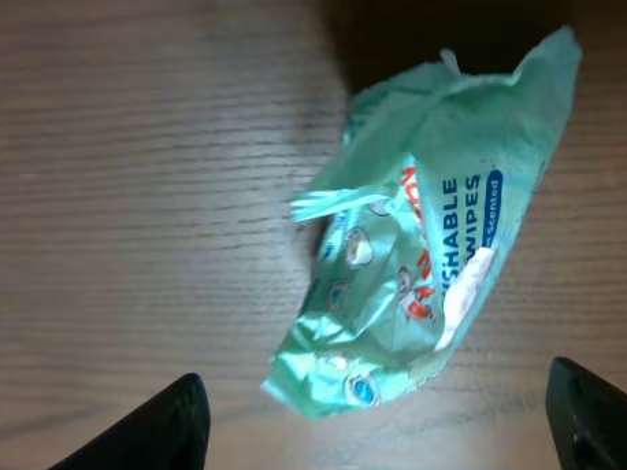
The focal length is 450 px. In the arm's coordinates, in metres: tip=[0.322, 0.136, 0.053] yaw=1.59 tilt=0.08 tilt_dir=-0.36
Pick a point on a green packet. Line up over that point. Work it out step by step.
Green packet: at (426, 184)
Going straight down, the gripper lands at: (369, 312)
Error right in the image ≈ 0.012 m
Error up in the image ≈ 0.044 m
Image right, in the arm's axes = (cos(yaw), sin(yaw)) = (cos(1.59), sin(1.59)) = (-0.019, 1.000)
Image up, in the arm's axes = (-sin(yaw), cos(yaw)) = (-1.000, -0.019)
Move = error right * image right + error up * image up = 0.012 * (-0.019, 1.000) + 0.044 * (-1.000, -0.019) = (-0.044, 0.011) m
Goal = tip + move = (0.322, 0.136) + (-0.044, 0.011) = (0.278, 0.147) m
Distance to move = sqrt((-0.044)^2 + 0.011^2) = 0.045 m
Already lined up (within 0.02 m)? 0.045 >= 0.02, so no
